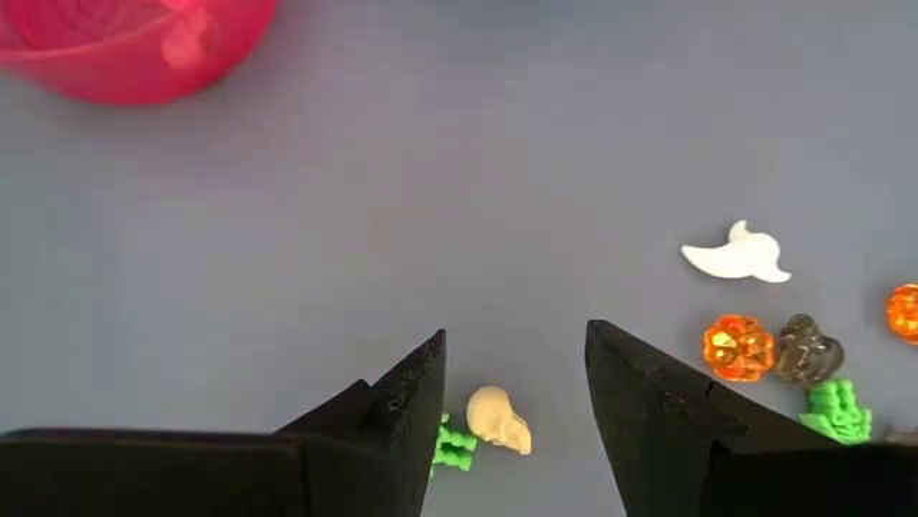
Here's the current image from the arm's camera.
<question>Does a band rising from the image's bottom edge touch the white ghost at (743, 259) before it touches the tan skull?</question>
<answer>no</answer>
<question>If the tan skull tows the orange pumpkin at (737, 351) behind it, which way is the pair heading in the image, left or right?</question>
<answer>left</answer>
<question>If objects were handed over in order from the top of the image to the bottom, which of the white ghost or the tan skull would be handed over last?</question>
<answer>the tan skull</answer>
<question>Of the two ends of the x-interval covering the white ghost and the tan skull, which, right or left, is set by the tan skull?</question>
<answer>left</answer>
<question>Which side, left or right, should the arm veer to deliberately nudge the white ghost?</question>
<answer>right</answer>
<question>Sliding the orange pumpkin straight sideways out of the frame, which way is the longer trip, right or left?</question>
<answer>left</answer>
